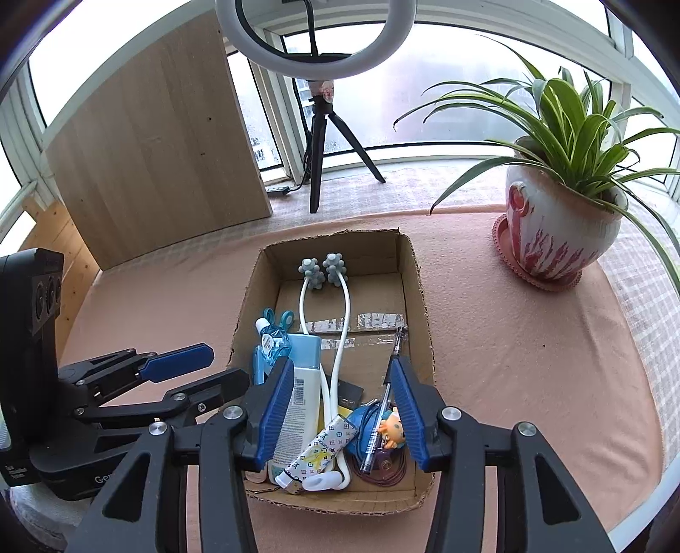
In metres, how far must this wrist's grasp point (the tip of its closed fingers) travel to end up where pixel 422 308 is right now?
0.114

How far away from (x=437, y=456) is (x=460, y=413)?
19 millimetres

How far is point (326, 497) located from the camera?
0.556 ft

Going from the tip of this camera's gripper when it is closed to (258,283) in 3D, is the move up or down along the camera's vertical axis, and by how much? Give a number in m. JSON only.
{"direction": "up", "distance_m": 0.049}

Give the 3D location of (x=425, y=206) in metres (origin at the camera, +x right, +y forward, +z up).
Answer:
(0.137, 0.393, 0.144)

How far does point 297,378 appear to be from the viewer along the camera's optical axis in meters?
0.207

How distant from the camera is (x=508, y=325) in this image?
0.249 metres

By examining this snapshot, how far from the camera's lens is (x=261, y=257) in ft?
0.945

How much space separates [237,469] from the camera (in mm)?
54

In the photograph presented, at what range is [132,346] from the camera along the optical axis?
1.078 feet

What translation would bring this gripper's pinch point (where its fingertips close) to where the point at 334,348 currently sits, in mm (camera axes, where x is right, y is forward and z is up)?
(-8, 140, -19)

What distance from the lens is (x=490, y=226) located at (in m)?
0.340

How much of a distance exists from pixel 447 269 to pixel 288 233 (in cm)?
24.0

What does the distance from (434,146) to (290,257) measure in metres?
0.423

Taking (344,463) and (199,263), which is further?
(199,263)

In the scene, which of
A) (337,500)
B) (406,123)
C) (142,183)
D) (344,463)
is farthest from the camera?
(406,123)

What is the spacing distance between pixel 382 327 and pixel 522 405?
0.570ft

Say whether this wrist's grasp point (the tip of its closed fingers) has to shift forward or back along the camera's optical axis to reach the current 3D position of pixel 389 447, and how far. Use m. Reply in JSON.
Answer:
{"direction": "forward", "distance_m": 0.042}

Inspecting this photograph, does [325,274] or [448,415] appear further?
[325,274]

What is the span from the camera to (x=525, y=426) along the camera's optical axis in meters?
0.062

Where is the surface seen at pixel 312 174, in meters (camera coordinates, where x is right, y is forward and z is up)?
(-0.046, 0.389, 0.194)

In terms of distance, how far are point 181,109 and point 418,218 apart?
43.2cm

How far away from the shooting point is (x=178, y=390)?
111 millimetres

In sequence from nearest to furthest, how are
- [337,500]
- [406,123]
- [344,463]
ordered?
[337,500] < [344,463] < [406,123]

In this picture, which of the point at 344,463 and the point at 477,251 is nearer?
the point at 344,463

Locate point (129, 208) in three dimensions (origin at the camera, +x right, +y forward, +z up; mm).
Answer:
(-448, 398, 182)

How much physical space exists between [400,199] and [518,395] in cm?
34.2
